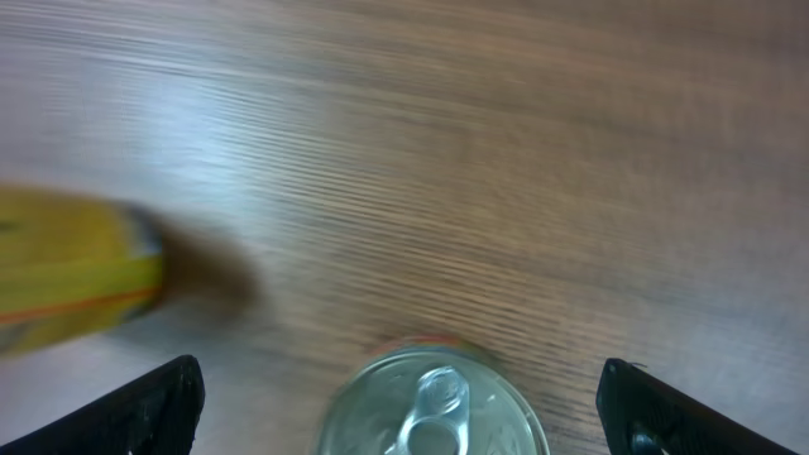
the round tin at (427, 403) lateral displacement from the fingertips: Right 0.008 metres
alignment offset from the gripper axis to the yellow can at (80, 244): Left 0.108 metres, up 0.009 metres
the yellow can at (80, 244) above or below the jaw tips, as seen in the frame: Above
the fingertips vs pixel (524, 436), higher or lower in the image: Higher
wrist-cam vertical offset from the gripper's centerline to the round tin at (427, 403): Down 0.032 metres
